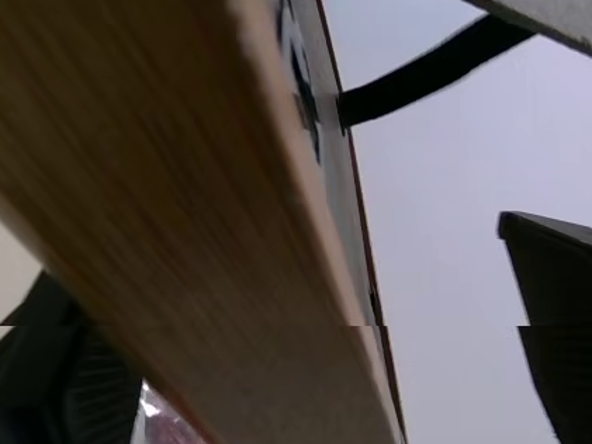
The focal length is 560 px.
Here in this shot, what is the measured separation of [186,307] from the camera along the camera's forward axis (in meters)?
0.06

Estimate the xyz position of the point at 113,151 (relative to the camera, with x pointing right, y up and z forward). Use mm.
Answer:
(-18, 7, 53)

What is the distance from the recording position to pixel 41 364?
62 millimetres

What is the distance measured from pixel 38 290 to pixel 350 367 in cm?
4.2

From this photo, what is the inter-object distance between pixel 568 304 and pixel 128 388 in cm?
6.4

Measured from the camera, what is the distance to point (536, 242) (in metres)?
0.09

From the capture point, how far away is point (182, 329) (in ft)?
0.21

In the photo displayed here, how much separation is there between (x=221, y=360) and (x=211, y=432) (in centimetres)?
1.8

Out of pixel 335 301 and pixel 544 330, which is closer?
pixel 335 301

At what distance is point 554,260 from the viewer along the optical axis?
87mm

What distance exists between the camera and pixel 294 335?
0.07 m

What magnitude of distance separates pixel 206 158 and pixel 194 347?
25mm

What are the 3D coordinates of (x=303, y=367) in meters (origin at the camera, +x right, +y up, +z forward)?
(0.001, -0.018, 0.070)

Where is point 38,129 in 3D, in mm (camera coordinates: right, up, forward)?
(-25, 9, 51)

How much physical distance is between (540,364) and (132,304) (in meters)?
0.07

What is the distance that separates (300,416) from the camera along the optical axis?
0.256 ft

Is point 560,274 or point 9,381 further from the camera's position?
point 560,274

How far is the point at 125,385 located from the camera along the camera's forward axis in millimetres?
74

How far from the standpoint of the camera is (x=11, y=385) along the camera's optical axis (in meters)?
0.06

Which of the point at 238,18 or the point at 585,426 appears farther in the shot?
the point at 585,426
